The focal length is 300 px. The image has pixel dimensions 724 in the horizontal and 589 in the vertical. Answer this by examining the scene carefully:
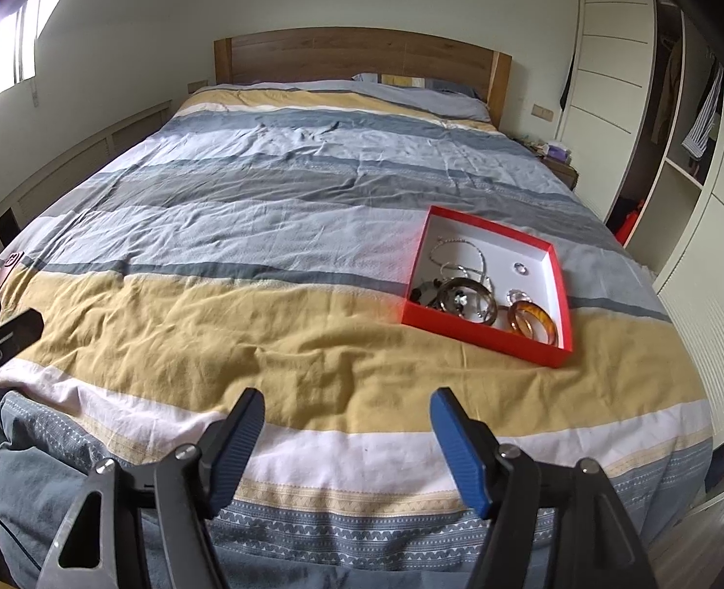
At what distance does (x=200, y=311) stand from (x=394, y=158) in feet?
1.999

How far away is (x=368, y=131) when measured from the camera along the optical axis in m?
0.897

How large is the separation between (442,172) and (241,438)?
72.1cm

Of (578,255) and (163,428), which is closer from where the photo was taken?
(163,428)

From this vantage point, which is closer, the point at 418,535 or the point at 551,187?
the point at 418,535

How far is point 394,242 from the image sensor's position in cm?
42.7

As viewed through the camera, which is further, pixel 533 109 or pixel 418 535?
pixel 533 109

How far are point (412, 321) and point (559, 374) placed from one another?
186 mm

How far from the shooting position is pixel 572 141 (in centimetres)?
142.9

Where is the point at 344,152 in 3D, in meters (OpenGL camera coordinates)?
(-0.042, 0.367, -0.713)

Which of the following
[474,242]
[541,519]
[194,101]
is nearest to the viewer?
[541,519]

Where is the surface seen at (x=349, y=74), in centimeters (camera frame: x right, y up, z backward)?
(-5.8, 133.3, -145.3)

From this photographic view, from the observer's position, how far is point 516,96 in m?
1.468

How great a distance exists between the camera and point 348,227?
1.464 feet

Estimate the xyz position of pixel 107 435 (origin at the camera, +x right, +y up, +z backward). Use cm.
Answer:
(-22.8, -12.3, -17.4)

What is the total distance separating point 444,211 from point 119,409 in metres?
0.482

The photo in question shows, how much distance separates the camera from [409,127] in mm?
982

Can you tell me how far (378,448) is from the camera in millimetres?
220

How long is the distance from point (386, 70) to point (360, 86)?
0.317 metres

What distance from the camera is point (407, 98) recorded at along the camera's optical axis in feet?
4.325

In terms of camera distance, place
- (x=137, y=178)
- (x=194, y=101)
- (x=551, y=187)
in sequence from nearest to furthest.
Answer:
(x=137, y=178)
(x=551, y=187)
(x=194, y=101)

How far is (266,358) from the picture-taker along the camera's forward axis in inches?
10.60

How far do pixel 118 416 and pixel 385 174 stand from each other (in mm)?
627
